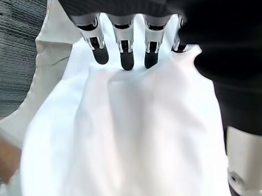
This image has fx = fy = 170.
Relative to the camera, the surface at (154, 21) sits at a depth of 4.4 inches.
In this image, the depth of the surface at (185, 72) is roughly 7.0 inches.
The estimated depth of the surface at (155, 168) from the camera is 6.3 inches.
Measured from the camera, the surface at (66, 117) is 6.9 inches away.
The surface at (73, 146) sits 6.4 inches from the camera.
